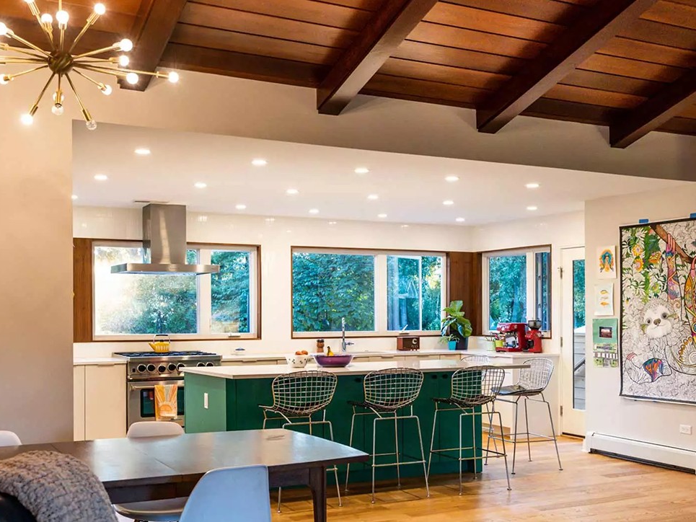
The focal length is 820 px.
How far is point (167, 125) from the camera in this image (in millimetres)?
4862

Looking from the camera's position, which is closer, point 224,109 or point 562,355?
point 224,109

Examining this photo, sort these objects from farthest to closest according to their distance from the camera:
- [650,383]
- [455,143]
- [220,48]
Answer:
1. [650,383]
2. [455,143]
3. [220,48]

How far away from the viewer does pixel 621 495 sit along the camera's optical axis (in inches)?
230

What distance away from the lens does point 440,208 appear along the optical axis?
8.57 m

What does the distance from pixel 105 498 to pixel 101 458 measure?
121 cm

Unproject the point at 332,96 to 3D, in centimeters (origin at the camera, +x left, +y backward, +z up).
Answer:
(10, -506, 101)

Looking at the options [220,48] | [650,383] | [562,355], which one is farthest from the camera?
[562,355]

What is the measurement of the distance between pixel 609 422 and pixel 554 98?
3172 millimetres

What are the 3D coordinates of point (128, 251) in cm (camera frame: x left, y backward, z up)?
(229, -864, 9)

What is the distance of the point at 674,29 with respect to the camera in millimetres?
5185

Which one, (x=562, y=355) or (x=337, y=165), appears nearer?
(x=337, y=165)

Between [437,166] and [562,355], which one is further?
[562,355]

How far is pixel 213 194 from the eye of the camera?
7.54 m

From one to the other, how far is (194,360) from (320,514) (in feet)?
16.2

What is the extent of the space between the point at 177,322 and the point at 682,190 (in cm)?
520

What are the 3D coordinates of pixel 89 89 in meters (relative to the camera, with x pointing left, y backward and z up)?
(1.45, -4.68, 0.97)

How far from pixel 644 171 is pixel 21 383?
4836 mm

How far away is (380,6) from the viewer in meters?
4.52

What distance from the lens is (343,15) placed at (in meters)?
4.62

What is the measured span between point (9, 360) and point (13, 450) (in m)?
0.97

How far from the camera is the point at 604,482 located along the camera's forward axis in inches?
248

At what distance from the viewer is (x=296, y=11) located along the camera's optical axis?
4565 millimetres
